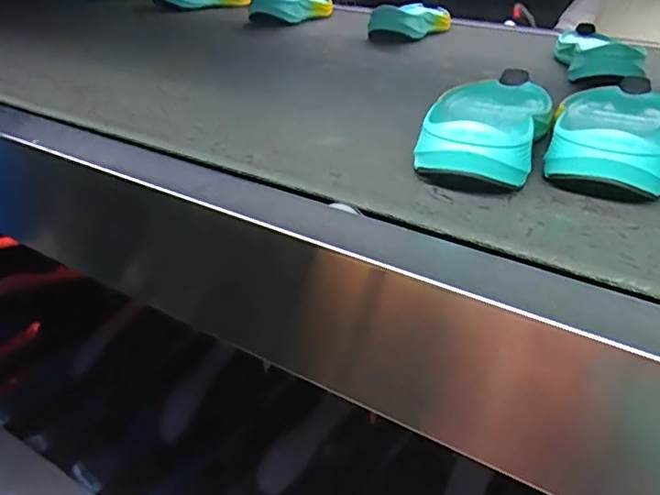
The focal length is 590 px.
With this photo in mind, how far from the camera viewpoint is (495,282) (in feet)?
0.882

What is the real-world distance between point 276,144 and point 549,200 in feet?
0.640

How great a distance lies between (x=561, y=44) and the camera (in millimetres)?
749

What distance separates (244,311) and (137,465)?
0.239 meters

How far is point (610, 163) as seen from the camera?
1.177 feet

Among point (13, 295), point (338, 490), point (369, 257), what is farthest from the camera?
point (13, 295)

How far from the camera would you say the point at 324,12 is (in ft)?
3.177

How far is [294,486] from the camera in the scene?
0.673 m

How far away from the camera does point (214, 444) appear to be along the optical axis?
77.9 cm

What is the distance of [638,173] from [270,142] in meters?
0.248

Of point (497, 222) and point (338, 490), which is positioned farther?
point (338, 490)

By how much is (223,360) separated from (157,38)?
23.83 inches

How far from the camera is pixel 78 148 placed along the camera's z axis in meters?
0.395

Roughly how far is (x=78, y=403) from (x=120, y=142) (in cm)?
60.9

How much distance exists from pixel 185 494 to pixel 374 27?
66.7 cm

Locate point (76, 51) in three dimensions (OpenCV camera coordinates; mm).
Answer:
(-496, -383, 1147)

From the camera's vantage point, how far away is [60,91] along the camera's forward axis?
3.913 feet

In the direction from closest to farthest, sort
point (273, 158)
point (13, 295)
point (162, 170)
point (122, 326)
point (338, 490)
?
1. point (162, 170)
2. point (273, 158)
3. point (338, 490)
4. point (122, 326)
5. point (13, 295)

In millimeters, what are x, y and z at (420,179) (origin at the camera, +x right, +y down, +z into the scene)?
(59, -45, 386)

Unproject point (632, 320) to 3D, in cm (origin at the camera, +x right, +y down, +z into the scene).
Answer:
(12.7, 3.1, 24.7)

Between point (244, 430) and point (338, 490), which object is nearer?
point (338, 490)

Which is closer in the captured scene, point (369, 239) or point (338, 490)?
point (369, 239)

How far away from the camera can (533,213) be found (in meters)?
0.347
